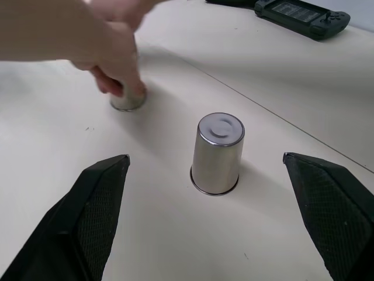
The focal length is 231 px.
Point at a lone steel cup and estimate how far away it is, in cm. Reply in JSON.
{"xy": [217, 153], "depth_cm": 21.0}
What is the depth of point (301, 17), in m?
0.50
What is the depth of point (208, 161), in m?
0.22
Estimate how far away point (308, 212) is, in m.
0.08
